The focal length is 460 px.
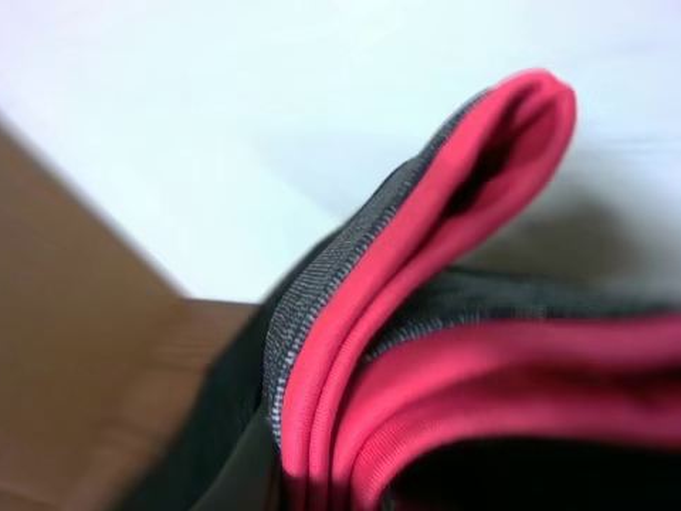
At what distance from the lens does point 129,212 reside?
0.384m

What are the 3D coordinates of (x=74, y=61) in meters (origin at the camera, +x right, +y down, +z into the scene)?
(-0.158, -0.115, 0.268)

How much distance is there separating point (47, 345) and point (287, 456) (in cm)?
37.2

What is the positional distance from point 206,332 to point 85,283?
11.6 centimetres

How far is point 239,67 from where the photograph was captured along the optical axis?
0.228m

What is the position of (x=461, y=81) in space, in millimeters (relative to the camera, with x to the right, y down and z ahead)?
(50, -72, 192)

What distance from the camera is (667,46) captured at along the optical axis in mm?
155

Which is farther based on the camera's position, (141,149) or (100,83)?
(141,149)

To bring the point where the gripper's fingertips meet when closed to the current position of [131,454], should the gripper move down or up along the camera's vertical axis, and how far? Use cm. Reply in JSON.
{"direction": "down", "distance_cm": 13.2}

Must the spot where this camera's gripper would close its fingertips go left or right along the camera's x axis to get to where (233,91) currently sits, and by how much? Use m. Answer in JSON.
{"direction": "left", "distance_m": 0.054}

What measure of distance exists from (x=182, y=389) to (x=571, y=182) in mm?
347

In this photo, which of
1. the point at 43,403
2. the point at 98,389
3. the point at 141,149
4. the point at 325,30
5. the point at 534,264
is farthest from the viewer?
the point at 98,389

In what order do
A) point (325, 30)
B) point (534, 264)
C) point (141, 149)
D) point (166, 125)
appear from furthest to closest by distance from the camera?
point (141, 149) → point (166, 125) → point (534, 264) → point (325, 30)

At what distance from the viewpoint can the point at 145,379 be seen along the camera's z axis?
42.7 cm

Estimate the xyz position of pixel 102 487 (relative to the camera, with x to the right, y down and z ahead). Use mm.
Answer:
(-194, 189, 368)

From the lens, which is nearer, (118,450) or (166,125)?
(166,125)

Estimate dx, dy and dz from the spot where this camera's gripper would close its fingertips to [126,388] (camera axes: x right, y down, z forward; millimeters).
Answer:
(-194, 88, 323)

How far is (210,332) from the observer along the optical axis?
439 mm

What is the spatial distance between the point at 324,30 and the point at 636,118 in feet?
0.426

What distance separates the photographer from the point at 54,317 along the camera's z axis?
36.5 centimetres

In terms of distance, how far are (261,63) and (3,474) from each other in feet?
1.175

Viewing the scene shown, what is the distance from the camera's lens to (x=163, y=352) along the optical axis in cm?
44.2

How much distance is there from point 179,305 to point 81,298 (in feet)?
0.326

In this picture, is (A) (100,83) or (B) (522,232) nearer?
(B) (522,232)

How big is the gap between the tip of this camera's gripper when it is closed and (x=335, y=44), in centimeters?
16.3

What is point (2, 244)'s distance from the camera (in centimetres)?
33.2

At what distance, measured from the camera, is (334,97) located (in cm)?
22.2
